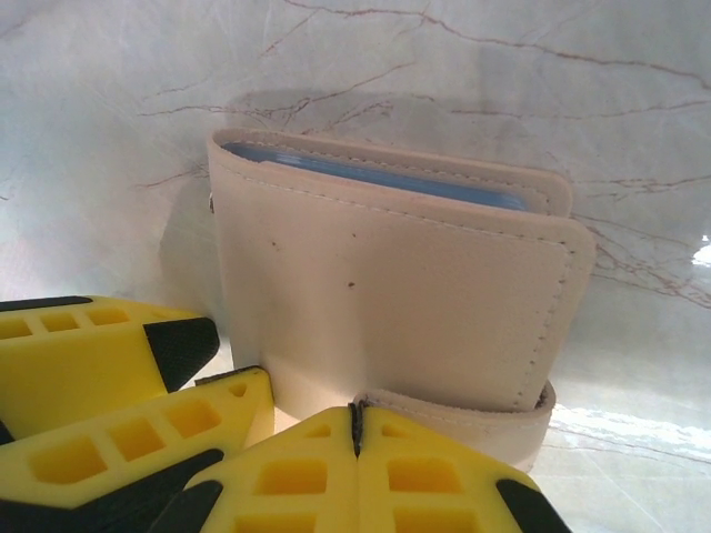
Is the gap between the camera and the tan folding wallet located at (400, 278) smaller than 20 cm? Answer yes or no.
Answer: yes
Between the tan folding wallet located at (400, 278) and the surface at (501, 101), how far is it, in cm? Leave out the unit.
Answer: 3.6
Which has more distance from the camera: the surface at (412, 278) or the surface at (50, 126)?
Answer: surface at (50, 126)
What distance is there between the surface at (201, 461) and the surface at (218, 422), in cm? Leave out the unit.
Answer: 1.3
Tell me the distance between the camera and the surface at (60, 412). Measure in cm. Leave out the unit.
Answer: 11.3
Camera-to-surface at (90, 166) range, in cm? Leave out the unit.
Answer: 12.7
